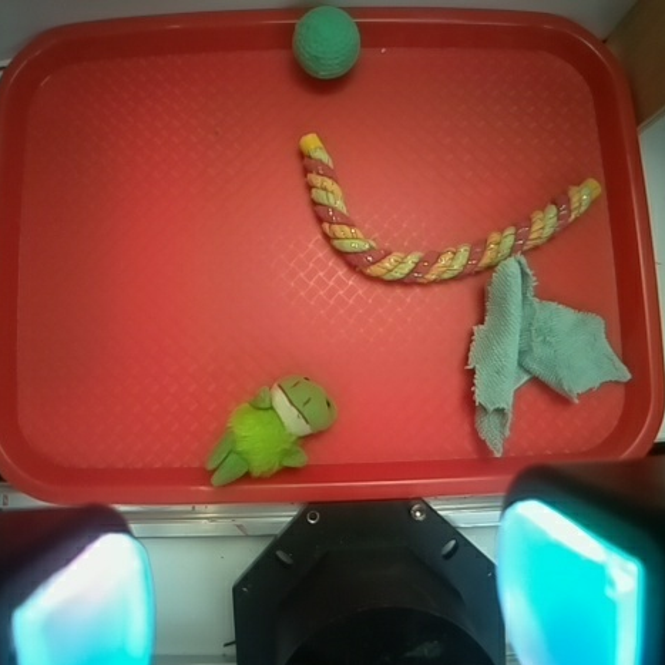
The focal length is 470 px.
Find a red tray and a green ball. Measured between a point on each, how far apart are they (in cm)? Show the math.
Red tray: at (151, 215), depth ≈ 31.0 cm
Green ball: at (326, 43), depth ≈ 29.3 cm
Difference in the image plane ≈ 15.9 cm
Depth difference = 31.0 - 29.3 = 1.7 cm
Total distance = √(difference in the image plane² + depth difference²) = √(15.9² + 1.7²) = 16.0 cm
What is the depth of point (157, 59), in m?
0.317
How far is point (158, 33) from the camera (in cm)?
30.8
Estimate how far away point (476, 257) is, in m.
0.299
